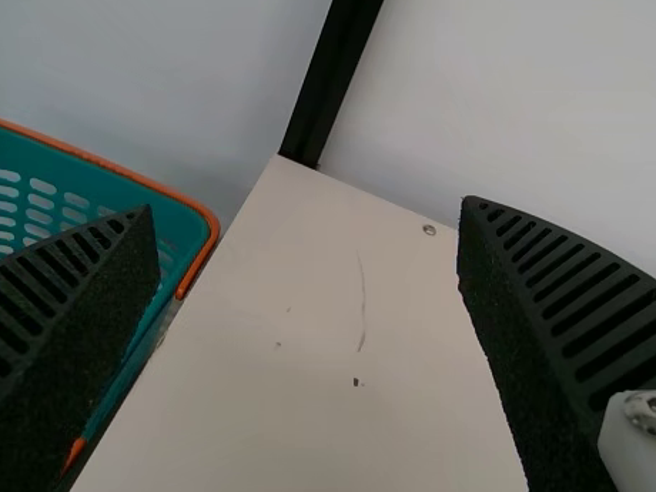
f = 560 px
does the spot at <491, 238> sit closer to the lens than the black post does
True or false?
True
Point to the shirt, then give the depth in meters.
Not in this picture
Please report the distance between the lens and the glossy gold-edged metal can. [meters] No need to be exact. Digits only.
Not found
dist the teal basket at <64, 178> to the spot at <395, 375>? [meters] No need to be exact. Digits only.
0.34
